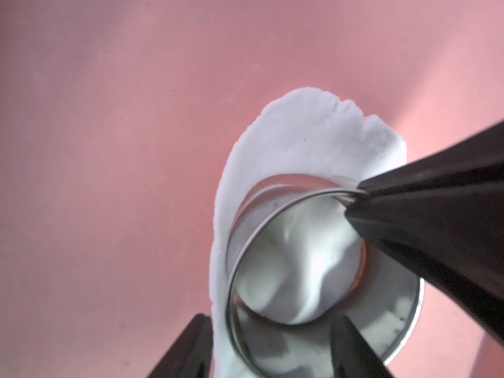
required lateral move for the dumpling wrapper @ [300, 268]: right
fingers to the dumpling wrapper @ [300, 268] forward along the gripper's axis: 25 mm
